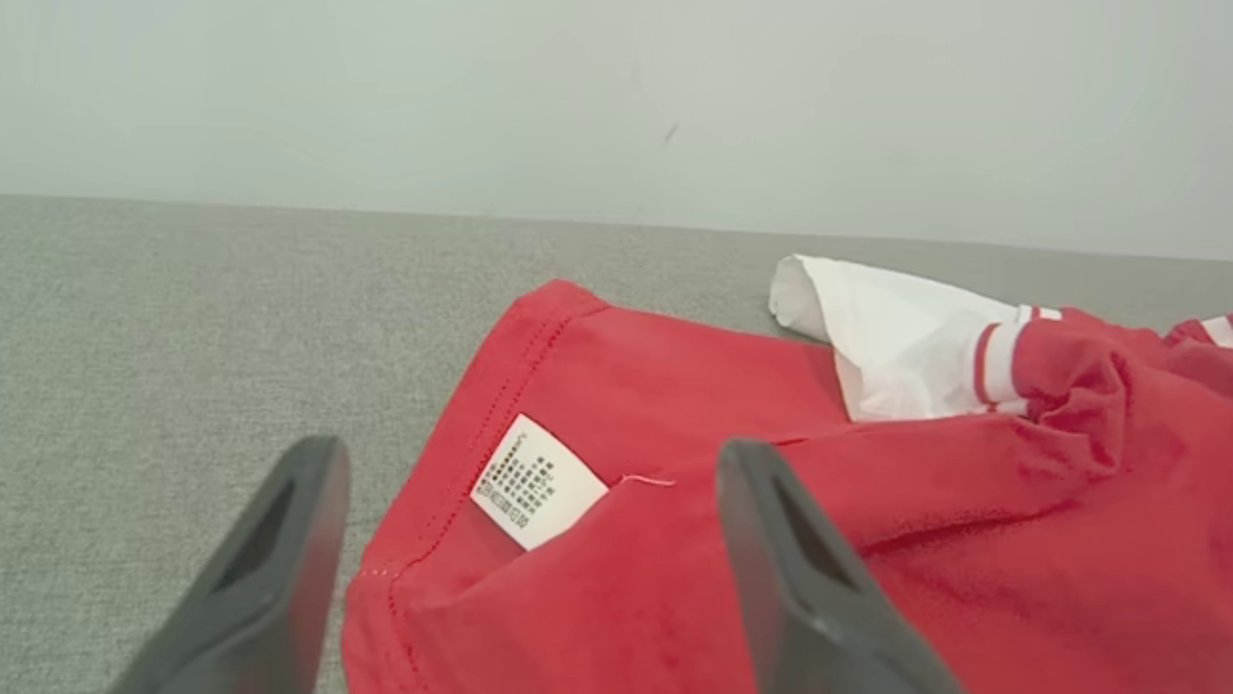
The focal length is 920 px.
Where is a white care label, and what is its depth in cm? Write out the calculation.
Location: (535, 488)
Edges: (497, 523), (567, 448)
Apparent span = sqrt((567 - 497)^2 + (523 - 448)^2) = 103 px
Physical span ≈ 2.6 cm
Depth = focal length * physical span / apparent span = 920 * 2.6 / 103 = 23.2 cm
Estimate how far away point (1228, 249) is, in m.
0.77
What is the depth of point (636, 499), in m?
0.22
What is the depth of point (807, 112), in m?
0.65
